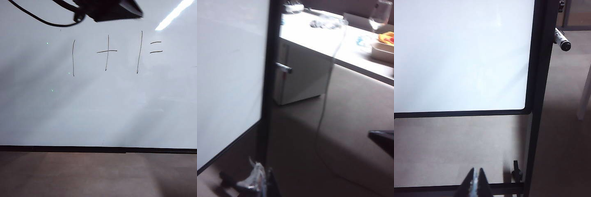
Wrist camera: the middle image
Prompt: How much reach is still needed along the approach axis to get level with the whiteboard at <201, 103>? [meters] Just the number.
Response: 0.242

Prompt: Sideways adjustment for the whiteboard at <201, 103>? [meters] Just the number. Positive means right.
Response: -0.148

